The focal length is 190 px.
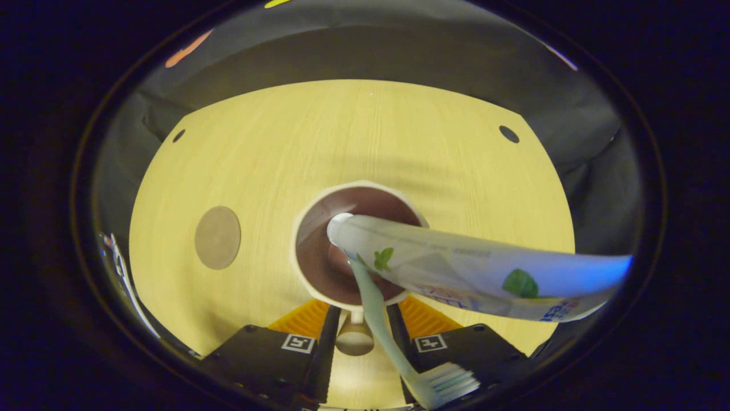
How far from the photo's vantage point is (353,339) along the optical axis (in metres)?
0.079

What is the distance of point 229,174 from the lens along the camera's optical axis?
0.211m

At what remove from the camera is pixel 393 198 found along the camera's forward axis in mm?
105

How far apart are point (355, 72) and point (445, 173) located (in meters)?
0.309

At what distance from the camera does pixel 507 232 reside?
19.8 centimetres

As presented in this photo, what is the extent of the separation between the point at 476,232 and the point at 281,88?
481mm

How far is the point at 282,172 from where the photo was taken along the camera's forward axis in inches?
8.42

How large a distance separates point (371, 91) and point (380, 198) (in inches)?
11.96

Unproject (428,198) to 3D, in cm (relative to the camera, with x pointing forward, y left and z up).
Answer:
(21.1, -7.3, 1.6)

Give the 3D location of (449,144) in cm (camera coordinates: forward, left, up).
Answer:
(24.1, -12.5, 11.2)

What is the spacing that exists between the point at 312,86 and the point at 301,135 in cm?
17.6

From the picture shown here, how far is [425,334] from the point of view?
72mm

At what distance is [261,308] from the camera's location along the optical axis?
0.518 feet

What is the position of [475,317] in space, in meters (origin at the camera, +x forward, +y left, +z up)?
(0.162, -0.136, -0.152)

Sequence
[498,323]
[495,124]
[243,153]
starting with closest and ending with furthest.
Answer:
1. [498,323]
2. [243,153]
3. [495,124]

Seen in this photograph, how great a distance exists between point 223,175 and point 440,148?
1.080 ft

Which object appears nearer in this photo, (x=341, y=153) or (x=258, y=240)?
(x=258, y=240)

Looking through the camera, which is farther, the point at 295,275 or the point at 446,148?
the point at 446,148

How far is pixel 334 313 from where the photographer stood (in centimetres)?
10.1

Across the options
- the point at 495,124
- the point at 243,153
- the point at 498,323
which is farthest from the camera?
the point at 495,124

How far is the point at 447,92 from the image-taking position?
0.969 feet

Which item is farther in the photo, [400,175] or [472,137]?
[472,137]

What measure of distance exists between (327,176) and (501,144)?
12.38 inches
